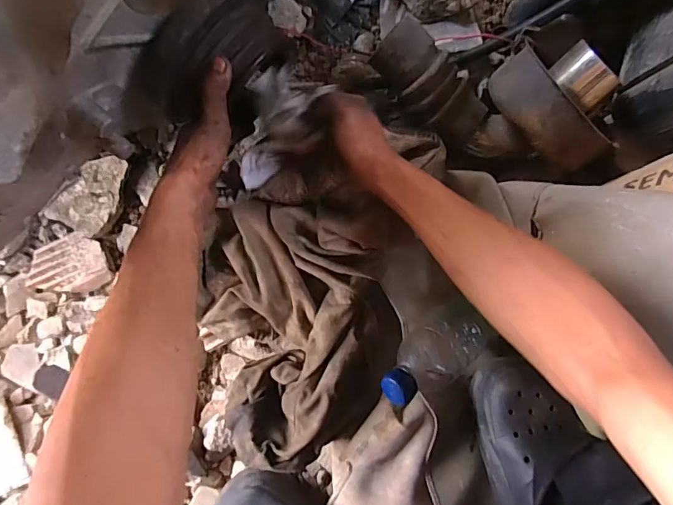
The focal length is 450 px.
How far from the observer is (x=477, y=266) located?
1.194 ft

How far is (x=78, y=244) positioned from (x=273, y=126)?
35.4cm

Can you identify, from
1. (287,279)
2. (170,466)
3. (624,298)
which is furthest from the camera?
(287,279)

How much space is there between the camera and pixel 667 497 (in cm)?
23.2

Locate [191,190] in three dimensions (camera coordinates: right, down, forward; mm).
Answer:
(-123, -55, 394)

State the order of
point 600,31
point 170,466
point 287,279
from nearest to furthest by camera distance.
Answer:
point 170,466 < point 287,279 < point 600,31

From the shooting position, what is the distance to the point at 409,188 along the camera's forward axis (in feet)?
1.35

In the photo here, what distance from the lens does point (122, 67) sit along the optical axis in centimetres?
41.0

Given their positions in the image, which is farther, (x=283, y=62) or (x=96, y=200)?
(x=96, y=200)

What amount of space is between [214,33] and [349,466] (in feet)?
1.57

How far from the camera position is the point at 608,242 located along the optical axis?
0.40m

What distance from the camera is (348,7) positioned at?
62.2cm

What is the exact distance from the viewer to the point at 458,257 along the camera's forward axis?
37.7 cm

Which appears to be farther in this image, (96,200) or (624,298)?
(96,200)

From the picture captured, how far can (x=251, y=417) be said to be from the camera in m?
0.53

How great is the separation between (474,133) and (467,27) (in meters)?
0.17

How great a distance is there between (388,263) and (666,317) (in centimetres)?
27.7

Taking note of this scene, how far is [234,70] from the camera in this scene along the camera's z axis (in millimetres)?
411

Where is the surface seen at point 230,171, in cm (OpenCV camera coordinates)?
(-12.5, -9.8, 54.3)

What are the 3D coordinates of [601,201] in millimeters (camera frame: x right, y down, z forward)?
(251, -49, 404)

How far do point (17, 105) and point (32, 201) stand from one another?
19.4cm

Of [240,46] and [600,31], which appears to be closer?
[240,46]

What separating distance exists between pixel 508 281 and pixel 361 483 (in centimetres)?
33.3
